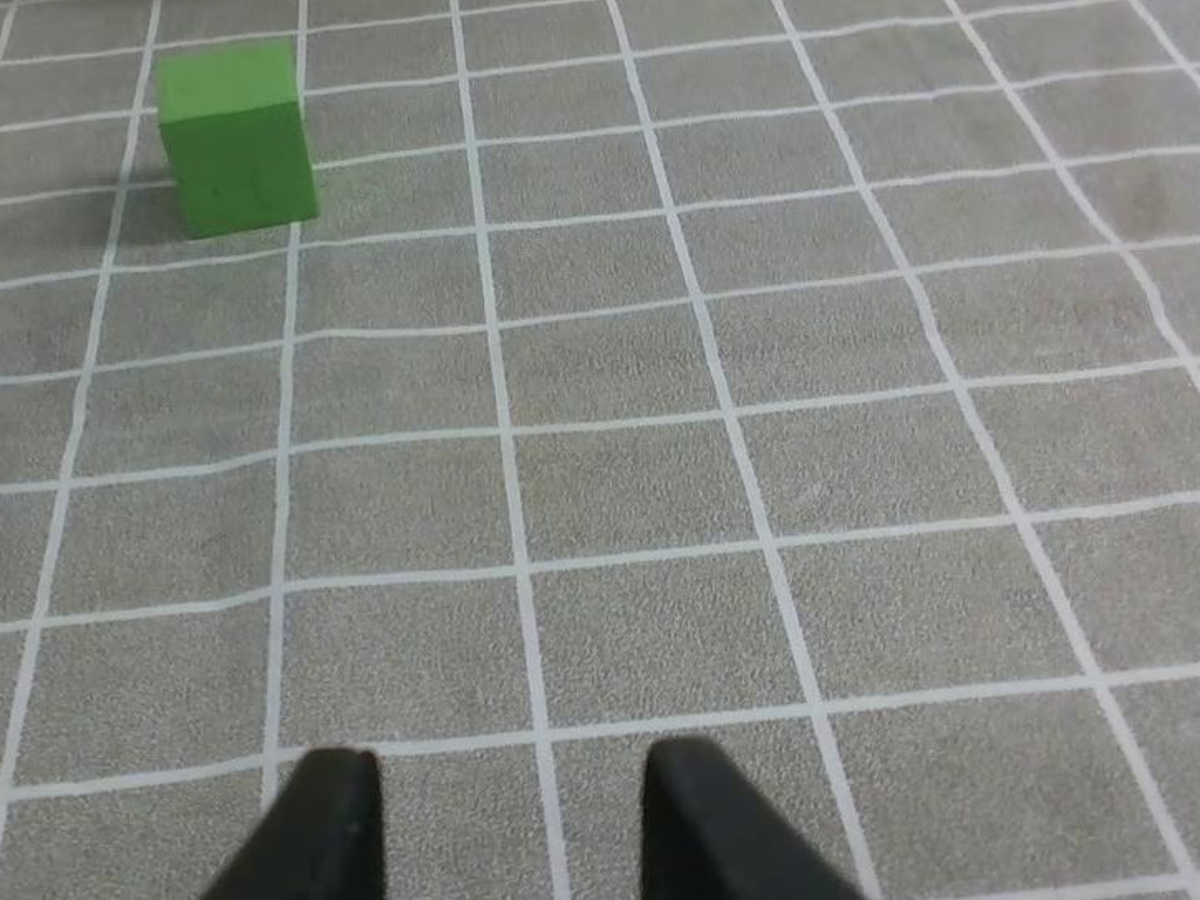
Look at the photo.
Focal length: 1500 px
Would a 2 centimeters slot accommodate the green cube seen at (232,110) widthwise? No.
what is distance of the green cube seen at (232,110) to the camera About 0.380 meters from the camera.
